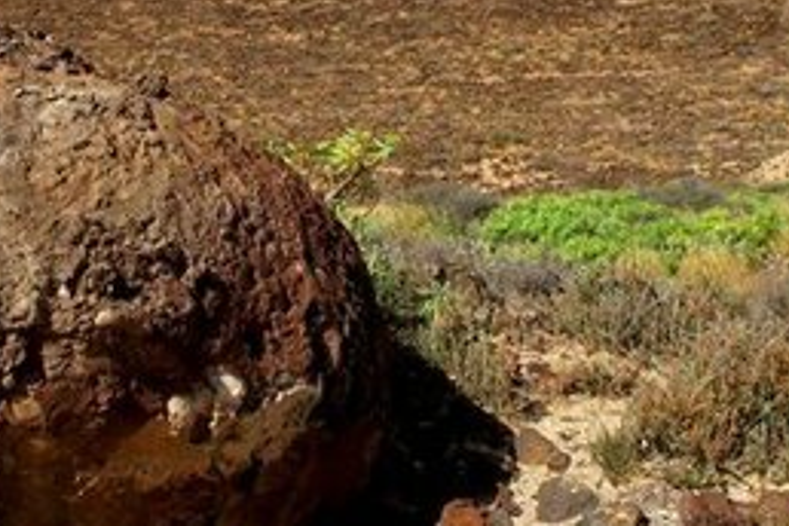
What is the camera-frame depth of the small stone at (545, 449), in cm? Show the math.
Edges: (513, 444), (570, 455)
Real span parallel to the image plane ≈ 18.2 cm
Span in pixels = √((570 − 513)² + (455 − 444)²) = 58 px
Focal length ≈ 1720 px
Distance from the camera = focal length × real span ÷ span in pixels = 1720 × 18.2 ÷ 58 = 539.7 cm
